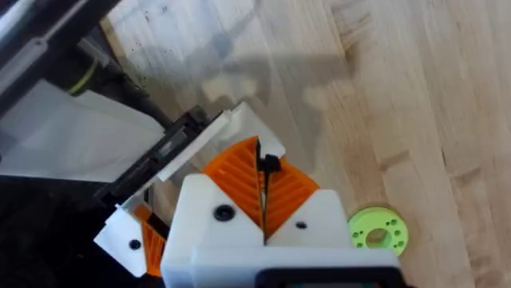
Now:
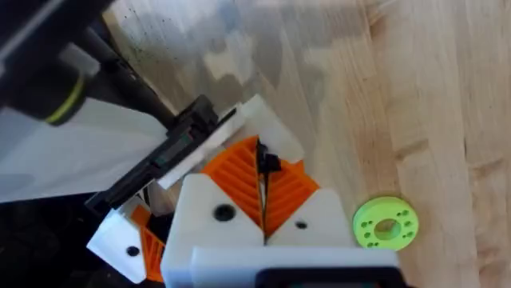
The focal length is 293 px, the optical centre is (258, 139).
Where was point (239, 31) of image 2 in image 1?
[230, 58]
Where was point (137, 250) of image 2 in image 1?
[139, 244]
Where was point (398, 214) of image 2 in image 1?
[387, 224]
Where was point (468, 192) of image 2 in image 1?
[452, 200]
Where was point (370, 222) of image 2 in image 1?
[361, 231]
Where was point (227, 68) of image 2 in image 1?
[221, 90]
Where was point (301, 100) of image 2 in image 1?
[288, 117]
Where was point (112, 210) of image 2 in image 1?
[117, 206]
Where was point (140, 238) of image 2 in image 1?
[141, 231]
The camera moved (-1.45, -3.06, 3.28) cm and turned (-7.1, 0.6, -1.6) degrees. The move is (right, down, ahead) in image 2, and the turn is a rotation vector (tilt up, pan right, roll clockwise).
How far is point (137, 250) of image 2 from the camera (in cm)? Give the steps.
In image 1: (139, 244)
Lens distortion: small
Corrected for the turn = (139, 244) rotated by (7.1, -0.6, 1.6) degrees = (137, 202)
Disparity in y = 202 - 250 = -48 px
Pixels from centre = 202 - 139 = 63 px
Depth = (focal length * move down - pixels from centre * move ahead) / disparity = (293 * (-3.06) - 63 * 3.28) / (-48) = (-896.58 - 206.64) / (-48) = -1103.22 / (-48) = 23.0 cm
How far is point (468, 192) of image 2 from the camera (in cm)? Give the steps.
In image 1: (452, 200)
Lens distortion: small
Corrected for the turn = (452, 200) rotated by (7.1, -0.6, 1.6) degrees = (443, 168)
Disparity in x = 443 - 468 = -25 px
Pixels from centre = 443 - 258 = 185 px
Depth = (focal length * move right - pixels from centre * move ahead) / disparity = (293 * (-1.45) - 185 * 3.28) / (-25) = (-424.85 - 606.8) / (-25) = -1031.65 / (-25) = 41.3 cm
